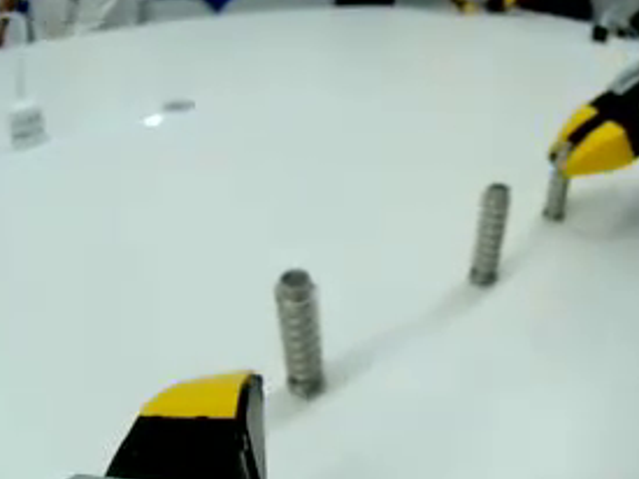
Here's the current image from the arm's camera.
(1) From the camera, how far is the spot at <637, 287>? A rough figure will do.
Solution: The spot at <637, 287> sits about 25 cm away.
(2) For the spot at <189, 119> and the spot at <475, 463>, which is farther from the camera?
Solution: I think the spot at <189, 119>.
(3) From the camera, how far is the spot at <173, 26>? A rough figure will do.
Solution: 94 cm.
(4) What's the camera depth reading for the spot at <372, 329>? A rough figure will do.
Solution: Close to 24 cm.
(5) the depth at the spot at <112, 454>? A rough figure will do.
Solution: The spot at <112, 454> sits about 17 cm away.
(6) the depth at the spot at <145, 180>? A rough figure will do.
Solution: 36 cm.
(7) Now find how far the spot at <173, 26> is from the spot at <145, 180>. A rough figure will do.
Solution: Roughly 72 cm in a straight line.
